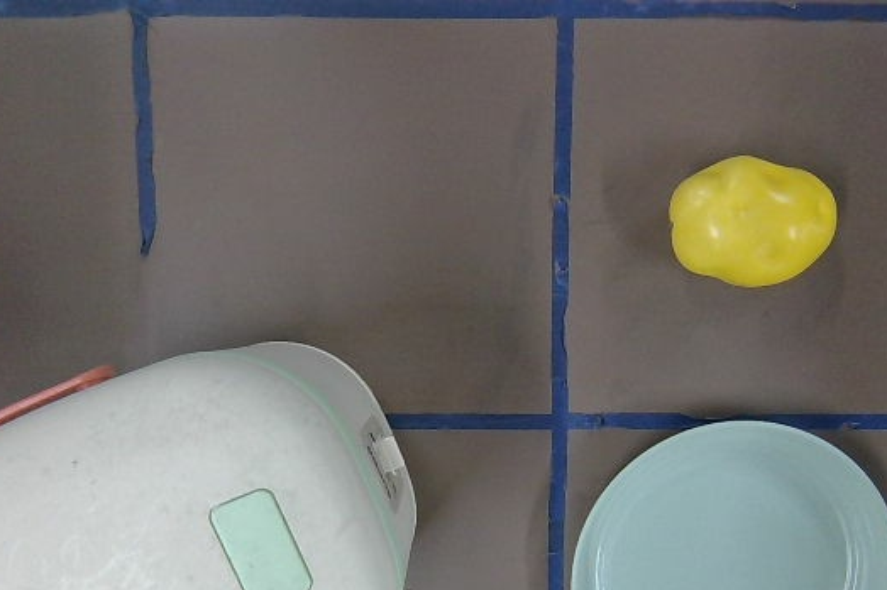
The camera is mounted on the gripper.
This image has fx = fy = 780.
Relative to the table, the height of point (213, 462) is 188 millimetres.
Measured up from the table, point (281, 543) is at 188 millimetres.
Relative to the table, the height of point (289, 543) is 188 millimetres.
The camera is 480 millimetres above the table.
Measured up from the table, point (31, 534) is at 190 millimetres.
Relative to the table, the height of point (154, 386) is 180 millimetres.
